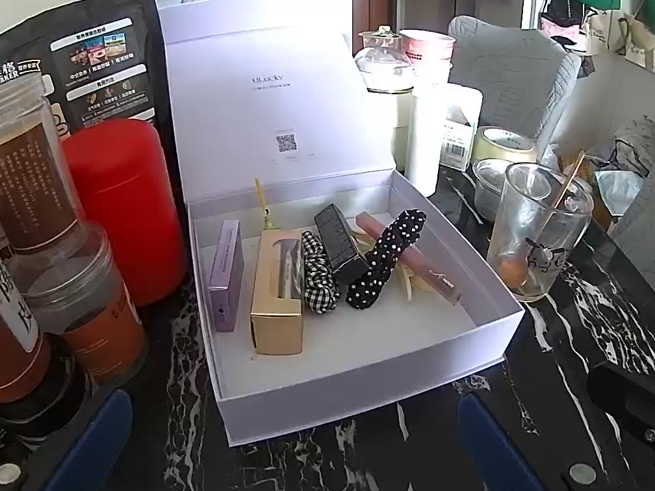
[request] If the black Quaker bag at pixel 65,60 were pushed to the right in the image, would it end up nearer the photo's centre?
[reply] Yes.
[request] If I add a logo on one half, which half keeps it off the red canister, left or right?
[reply] Right.
[request] Which side of the red canister, right or left from the camera's view, is nearer to the black dotted hair clip for a hand to reach in?
[reply] Right.
